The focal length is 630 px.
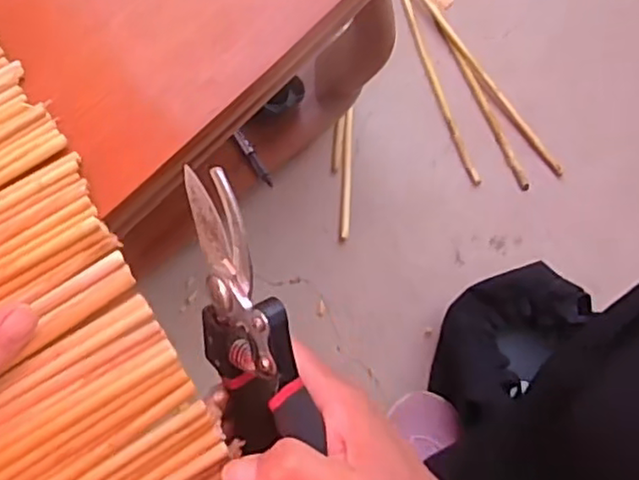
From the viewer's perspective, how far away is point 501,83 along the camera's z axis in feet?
2.745

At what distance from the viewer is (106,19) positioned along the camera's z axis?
14.44 inches

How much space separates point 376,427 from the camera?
0.310m

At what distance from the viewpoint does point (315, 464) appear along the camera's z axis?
0.283 meters

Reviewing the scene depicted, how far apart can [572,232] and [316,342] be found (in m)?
0.356

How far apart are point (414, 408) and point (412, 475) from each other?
395 millimetres

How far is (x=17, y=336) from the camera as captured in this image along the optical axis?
28.7 centimetres

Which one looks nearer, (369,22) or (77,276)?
(77,276)

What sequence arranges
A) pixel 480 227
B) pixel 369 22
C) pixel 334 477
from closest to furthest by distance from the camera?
pixel 334 477 < pixel 369 22 < pixel 480 227

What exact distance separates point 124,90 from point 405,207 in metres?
0.472

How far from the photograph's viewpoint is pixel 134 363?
0.306 meters

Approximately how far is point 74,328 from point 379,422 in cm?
15.2

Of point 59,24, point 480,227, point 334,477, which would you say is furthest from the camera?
point 480,227

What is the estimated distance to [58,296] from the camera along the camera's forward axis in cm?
30.3

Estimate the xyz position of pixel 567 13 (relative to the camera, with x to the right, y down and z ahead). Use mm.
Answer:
(349, -323, 900)

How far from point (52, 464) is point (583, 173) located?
0.738m

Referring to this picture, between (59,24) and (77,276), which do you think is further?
(59,24)

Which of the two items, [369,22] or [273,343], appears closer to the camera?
[273,343]

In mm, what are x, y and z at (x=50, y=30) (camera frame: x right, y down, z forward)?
(-164, -127, 358)

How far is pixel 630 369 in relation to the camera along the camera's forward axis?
37.2cm

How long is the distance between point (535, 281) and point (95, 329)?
19.43 inches

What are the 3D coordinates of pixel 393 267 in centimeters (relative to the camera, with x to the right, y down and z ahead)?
(8.3, 2.9, 75.0)

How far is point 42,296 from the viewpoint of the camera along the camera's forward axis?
0.301 meters
